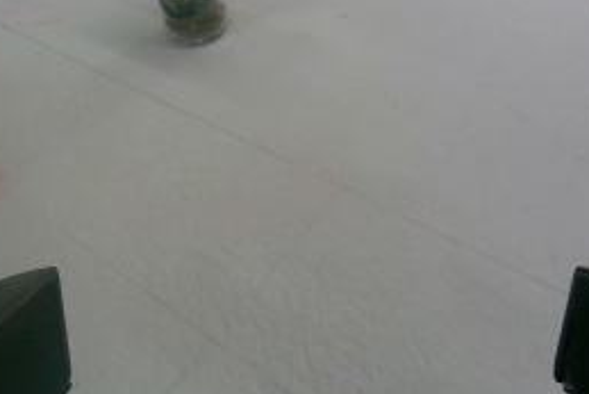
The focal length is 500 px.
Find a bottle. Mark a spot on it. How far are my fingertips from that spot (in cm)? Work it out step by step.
Where the fingertips would meet: at (304, 283), depth: about 11.2 cm
Bottle: at (194, 10), depth: about 28.3 cm
Ahead = object depth - fingertip depth = 28.3 - 11.2 = 17.1 cm
Right of the fingertips: about -5.0 cm
Down from the fingertips: about -14.7 cm
Straight-line distance = sqrt(ahead^2 + right^2 + down^2) = sqrt(17.1^2 + (-5.0)^2 + (-14.7)^2) = 23.1 cm
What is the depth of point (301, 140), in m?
0.249
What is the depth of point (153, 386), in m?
0.188
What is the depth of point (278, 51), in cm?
29.0
